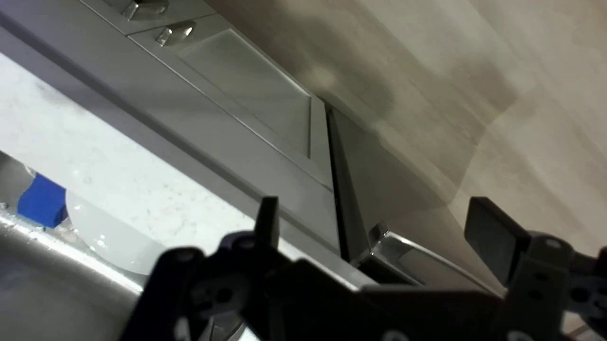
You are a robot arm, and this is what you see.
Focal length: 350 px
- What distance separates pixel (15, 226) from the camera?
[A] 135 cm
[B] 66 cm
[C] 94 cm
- [B] 66 cm
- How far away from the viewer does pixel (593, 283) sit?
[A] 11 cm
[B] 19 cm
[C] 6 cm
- [A] 11 cm
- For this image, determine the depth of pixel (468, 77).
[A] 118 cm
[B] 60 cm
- [A] 118 cm
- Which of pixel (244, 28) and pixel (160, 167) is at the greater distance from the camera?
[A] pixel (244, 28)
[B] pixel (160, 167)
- [A] pixel (244, 28)
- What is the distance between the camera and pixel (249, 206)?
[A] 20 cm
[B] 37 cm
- [B] 37 cm
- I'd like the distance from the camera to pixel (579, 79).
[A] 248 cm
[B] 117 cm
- [B] 117 cm
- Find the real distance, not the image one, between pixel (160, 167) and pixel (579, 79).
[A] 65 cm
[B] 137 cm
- [B] 137 cm
